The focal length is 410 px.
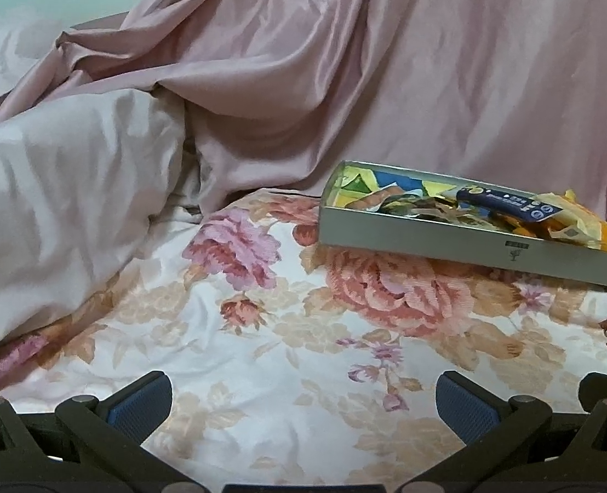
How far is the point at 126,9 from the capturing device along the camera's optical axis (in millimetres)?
736

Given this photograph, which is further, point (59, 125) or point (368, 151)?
point (368, 151)

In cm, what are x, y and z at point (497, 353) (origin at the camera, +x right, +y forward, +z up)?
(17.2, 32.5, -9.2)

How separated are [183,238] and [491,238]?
0.323 meters

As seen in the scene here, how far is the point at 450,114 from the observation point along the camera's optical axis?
2.102 ft

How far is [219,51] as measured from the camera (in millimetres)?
563

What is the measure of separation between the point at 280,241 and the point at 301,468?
24.9 centimetres

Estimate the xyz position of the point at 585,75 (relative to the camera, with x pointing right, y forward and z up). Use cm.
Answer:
(50.3, 56.1, 31.8)

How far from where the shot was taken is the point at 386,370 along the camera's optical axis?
0.305m

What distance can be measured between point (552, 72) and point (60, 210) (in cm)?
72.7

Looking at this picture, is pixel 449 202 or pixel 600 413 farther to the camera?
pixel 449 202

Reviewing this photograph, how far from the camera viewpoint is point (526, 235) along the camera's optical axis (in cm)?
34.3

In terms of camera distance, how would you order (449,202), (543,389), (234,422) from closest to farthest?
1. (234,422)
2. (543,389)
3. (449,202)

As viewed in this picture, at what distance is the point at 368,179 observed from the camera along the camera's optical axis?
0.578m

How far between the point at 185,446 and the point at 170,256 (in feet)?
0.873

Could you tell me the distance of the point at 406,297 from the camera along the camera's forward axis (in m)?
0.387

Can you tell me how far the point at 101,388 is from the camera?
22.6cm

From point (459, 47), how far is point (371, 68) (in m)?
0.203

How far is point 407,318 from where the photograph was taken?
0.369 meters

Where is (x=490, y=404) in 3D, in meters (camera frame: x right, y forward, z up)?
(0.050, 0.095, -0.041)

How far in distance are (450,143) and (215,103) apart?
39.9 centimetres

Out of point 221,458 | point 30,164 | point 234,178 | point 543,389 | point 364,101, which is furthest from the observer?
point 364,101
